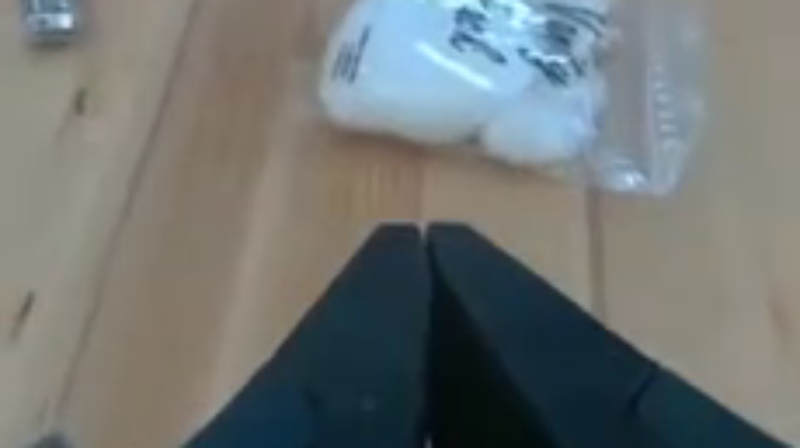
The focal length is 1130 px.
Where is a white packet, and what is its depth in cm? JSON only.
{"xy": [523, 64], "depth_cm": 32.0}
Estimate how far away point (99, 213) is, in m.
0.30
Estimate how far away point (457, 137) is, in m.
0.31
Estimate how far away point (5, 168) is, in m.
0.31
